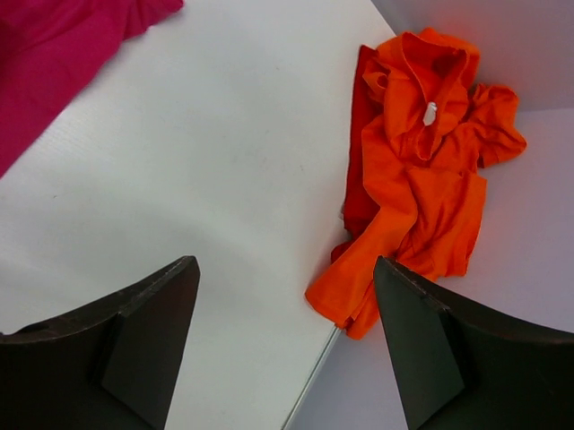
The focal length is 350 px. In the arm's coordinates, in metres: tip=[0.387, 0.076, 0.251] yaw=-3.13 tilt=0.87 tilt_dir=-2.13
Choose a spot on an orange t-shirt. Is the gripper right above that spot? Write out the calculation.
Orange t-shirt: pixel (421, 179)
Where the gripper would land: (155, 202)
Offset right in the picture ≈ 0.322 m
Offset up in the picture ≈ 0.012 m
Picture right, in the arm's axes = (cos(yaw), sin(yaw)) = (cos(-3.13), sin(-3.13)) = (-1.000, -0.012)
Picture up, in the arm's axes = (-sin(yaw), cos(yaw)) = (0.012, -1.000)
Move = offset right · picture right + offset up · picture up = 0.322 · (-1.000, -0.012) + 0.012 · (0.012, -1.000) = (-0.322, -0.016) m
Goal = tip + move = (0.387, 0.076) + (-0.322, -0.016) = (0.065, 0.060) m
Distance to move = √((-0.322)² + (-0.016)²) = 0.322 m
Lined up (within 0.02 m)? 0.322 ≥ 0.02, so no
